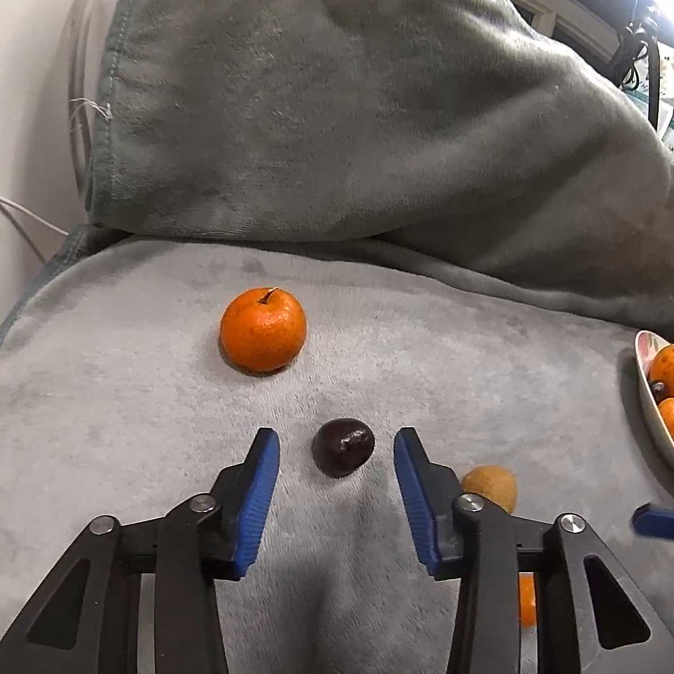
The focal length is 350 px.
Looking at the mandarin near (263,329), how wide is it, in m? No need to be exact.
The real-world width of the mandarin near (263,329) is close to 0.04 meters.

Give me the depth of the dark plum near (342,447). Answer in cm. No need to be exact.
Relative to the camera, the dark plum near (342,447) sits at a depth of 13 centimeters.

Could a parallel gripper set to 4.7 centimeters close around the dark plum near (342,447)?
Yes.

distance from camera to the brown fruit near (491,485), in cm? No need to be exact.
The estimated depth of the brown fruit near (491,485) from the camera is 12 centimeters.

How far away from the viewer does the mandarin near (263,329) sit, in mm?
From the lens, the mandarin near (263,329) is about 147 millimeters away.

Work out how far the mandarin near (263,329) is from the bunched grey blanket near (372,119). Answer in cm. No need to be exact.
The distance from the mandarin near (263,329) to the bunched grey blanket near (372,119) is 13 centimeters.

